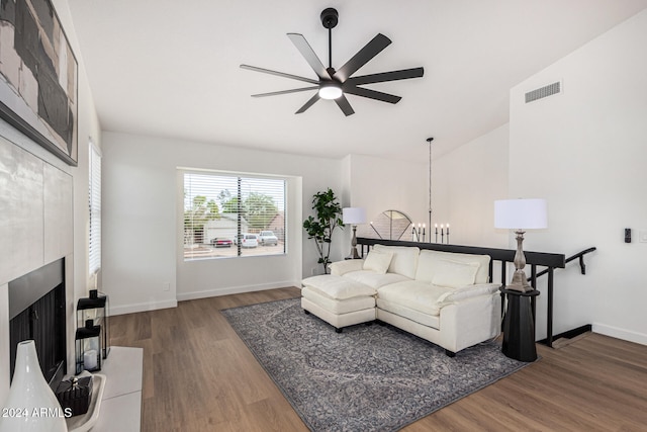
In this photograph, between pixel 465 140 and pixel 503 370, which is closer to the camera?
pixel 503 370

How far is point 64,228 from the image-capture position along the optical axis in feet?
6.66

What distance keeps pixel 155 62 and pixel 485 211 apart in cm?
572

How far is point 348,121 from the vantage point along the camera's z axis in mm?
4656

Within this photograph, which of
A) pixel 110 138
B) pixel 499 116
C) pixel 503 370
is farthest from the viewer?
pixel 499 116

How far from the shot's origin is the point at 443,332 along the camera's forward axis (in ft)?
9.78

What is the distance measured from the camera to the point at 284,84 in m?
3.48

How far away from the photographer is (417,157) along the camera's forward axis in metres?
6.46

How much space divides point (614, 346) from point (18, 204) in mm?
4831

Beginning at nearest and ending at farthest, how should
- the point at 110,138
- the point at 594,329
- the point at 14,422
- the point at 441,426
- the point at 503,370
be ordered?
the point at 14,422, the point at 441,426, the point at 503,370, the point at 594,329, the point at 110,138

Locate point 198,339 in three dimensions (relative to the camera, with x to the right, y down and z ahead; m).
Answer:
(-1.38, 1.36, 3.44)

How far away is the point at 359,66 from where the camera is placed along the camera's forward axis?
2338mm

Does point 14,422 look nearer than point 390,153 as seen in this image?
Yes

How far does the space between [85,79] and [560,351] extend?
524 centimetres

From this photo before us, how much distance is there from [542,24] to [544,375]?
334cm

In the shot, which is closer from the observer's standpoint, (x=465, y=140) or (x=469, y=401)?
(x=469, y=401)

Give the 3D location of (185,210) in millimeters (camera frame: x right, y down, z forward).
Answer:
(-2242, -82, 5062)

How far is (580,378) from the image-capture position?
100 inches

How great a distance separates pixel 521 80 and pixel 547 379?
3.64 m

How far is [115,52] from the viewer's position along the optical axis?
9.14ft

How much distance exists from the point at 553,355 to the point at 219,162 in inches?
194

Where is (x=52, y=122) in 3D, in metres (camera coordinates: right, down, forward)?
(-1.46, -0.50, 1.67)

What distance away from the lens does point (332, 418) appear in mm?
2080
